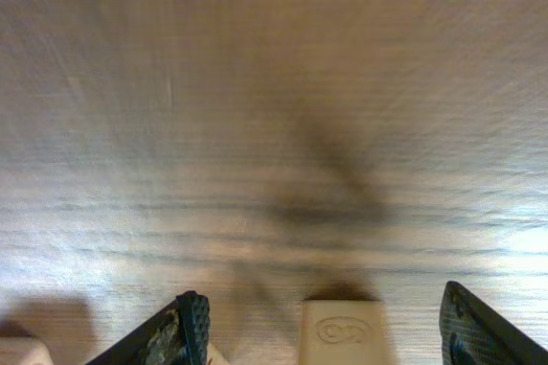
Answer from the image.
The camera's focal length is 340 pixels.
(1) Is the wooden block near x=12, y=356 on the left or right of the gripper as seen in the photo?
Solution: Left
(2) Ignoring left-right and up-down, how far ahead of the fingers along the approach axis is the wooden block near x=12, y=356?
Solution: 1.5 centimeters
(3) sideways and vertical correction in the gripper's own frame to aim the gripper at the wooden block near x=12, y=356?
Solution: Left: 11.2 centimeters and down: 4.0 centimeters
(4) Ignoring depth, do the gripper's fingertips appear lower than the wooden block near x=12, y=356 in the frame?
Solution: No
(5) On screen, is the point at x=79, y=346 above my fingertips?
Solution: No
